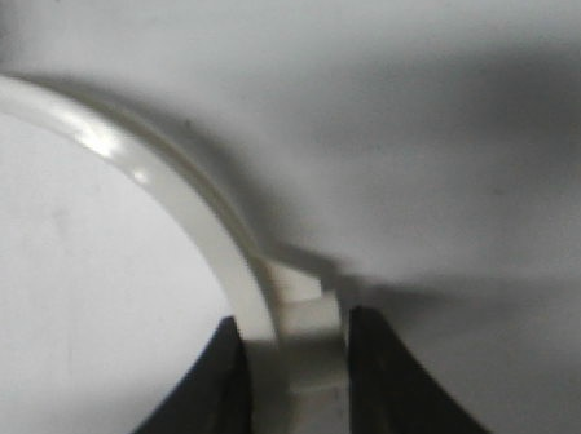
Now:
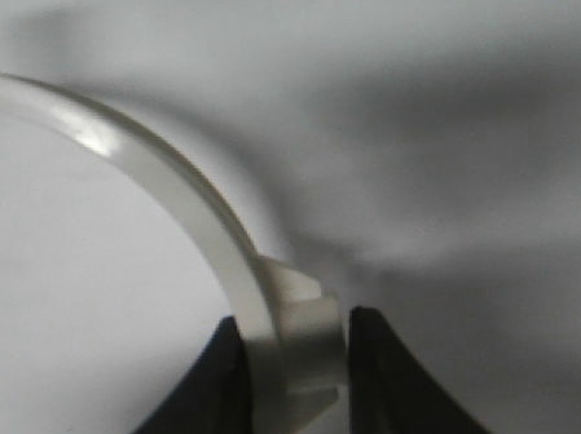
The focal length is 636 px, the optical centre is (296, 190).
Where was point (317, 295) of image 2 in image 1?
moved
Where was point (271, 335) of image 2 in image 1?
moved
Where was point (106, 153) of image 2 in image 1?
moved
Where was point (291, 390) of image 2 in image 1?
on the gripper
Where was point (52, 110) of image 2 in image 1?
moved
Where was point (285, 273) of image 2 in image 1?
moved
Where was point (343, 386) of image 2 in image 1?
on the gripper
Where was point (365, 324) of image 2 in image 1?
on the gripper
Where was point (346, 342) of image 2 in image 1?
on the gripper
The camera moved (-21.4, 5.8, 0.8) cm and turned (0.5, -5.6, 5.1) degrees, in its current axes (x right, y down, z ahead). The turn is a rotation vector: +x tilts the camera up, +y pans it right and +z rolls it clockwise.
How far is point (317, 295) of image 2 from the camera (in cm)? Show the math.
Same point in image 1: it moved, so can't triangulate
Estimated depth ≈ 11.0 cm
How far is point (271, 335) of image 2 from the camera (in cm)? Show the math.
Same point in image 1: it moved, so can't triangulate
Estimated depth ≈ 10.1 cm
